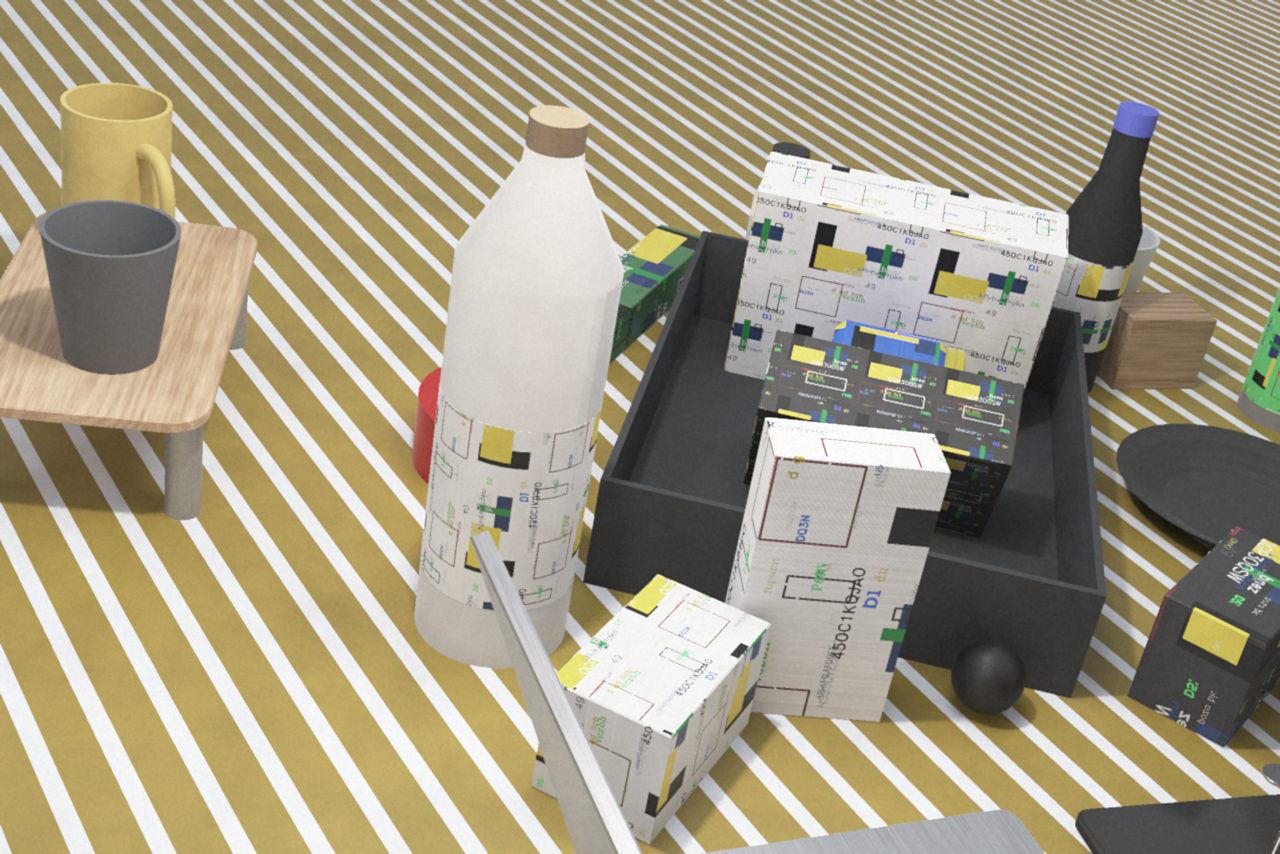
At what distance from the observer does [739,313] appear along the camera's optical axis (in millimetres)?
1290

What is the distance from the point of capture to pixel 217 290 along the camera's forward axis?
114.6cm

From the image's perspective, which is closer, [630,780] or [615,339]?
[630,780]

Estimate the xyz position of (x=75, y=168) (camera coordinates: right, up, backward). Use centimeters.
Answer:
(-36.1, 16.6, -111.0)

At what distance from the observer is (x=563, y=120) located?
0.854m

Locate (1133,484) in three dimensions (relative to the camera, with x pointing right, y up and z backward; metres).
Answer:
(0.351, -0.041, -1.232)

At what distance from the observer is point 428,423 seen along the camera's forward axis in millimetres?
1111

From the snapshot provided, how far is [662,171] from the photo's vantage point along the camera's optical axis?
1.670 m

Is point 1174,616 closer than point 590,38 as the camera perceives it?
Yes

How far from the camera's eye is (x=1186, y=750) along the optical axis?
1.007 meters

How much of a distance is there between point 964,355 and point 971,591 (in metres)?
0.259

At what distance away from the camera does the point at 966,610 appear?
1.018 metres

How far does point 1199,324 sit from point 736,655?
0.668m

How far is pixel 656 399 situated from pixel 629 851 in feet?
2.261

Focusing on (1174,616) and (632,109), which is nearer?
(1174,616)

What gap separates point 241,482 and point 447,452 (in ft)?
0.753

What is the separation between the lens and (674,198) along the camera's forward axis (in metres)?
1.615
